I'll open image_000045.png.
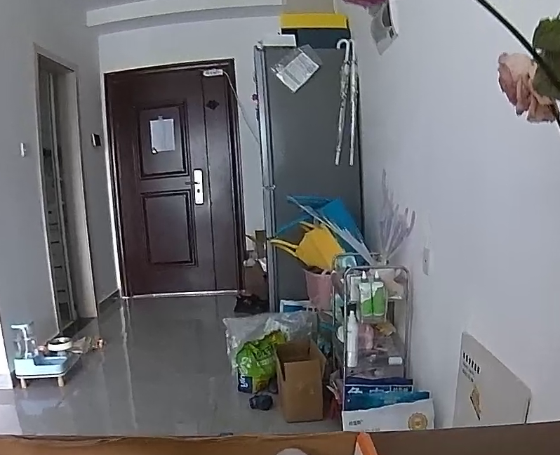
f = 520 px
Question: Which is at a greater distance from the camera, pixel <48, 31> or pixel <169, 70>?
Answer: pixel <169, 70>

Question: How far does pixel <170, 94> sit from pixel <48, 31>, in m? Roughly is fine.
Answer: 1.4

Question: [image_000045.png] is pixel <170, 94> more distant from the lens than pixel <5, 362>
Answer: Yes.

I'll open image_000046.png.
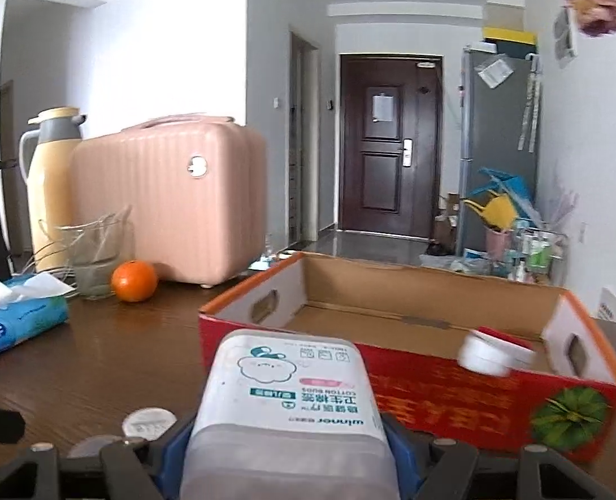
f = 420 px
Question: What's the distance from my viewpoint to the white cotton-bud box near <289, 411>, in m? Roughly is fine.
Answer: 0.1

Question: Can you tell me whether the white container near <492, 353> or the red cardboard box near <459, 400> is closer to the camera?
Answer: white container

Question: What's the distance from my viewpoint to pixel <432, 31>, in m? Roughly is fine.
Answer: 4.1

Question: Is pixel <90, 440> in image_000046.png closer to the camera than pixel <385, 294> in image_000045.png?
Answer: Yes.

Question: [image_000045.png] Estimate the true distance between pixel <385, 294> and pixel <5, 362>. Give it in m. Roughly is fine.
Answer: 2.1

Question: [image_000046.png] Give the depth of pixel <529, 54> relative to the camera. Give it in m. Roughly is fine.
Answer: 2.5

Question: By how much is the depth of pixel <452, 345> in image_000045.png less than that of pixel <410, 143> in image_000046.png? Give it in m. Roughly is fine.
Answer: 3.1

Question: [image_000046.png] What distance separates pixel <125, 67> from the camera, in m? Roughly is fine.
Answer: 3.0

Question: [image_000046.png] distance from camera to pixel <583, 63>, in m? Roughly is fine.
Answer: 1.5

